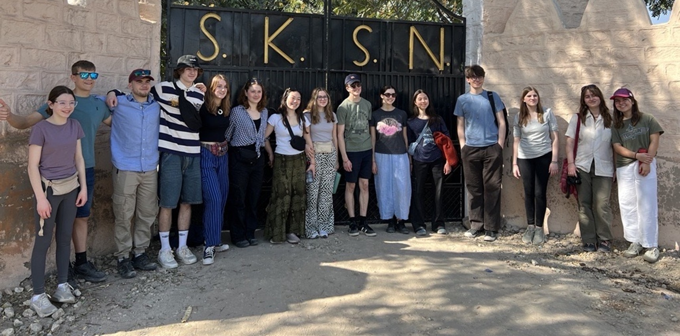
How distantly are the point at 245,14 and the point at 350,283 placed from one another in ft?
10.3

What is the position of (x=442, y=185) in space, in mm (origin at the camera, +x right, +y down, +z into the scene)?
(1166, 200, 5504)

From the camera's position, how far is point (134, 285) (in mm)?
3865

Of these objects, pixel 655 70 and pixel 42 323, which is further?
pixel 655 70

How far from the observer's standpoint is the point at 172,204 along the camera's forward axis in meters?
4.19

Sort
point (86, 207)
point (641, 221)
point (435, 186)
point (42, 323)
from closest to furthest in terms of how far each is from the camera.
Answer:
point (42, 323)
point (86, 207)
point (641, 221)
point (435, 186)

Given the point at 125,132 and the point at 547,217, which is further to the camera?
the point at 547,217

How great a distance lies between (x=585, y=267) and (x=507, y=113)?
192 centimetres

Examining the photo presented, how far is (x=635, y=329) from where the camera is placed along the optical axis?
3230 mm

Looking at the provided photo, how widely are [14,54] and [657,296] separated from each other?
17.5 ft

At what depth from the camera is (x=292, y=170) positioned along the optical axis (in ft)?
16.1

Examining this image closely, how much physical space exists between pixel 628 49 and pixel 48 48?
215 inches

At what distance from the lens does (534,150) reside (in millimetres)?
5070

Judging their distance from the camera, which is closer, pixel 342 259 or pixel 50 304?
pixel 50 304

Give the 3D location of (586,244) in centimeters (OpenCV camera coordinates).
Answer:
(252, 78, 494)

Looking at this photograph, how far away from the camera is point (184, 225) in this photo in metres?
4.39

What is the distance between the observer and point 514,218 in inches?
220

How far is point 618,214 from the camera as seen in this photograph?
501 cm

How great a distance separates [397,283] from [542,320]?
1109 millimetres

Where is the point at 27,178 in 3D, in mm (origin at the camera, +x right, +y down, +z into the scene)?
(-2412, 84, 3727)

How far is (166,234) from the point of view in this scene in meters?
4.29

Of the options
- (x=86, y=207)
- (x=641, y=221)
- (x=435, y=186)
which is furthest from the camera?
(x=435, y=186)

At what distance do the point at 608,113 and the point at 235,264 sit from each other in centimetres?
391
